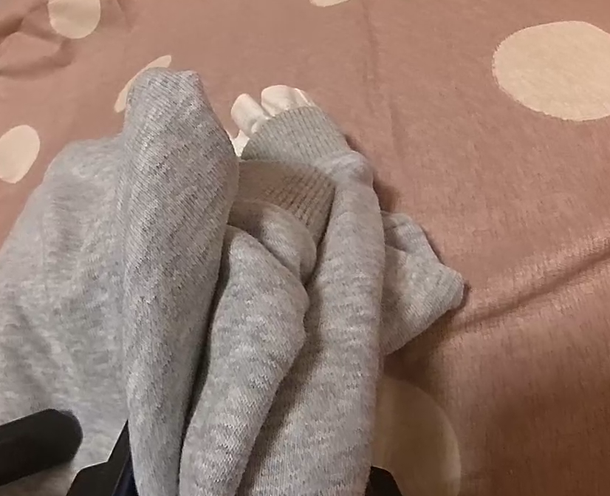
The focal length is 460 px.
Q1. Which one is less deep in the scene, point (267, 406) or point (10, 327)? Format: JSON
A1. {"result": "point (267, 406)"}

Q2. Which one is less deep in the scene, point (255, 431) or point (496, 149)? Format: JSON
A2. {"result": "point (255, 431)"}

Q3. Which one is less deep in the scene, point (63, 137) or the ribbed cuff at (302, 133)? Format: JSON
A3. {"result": "ribbed cuff at (302, 133)"}

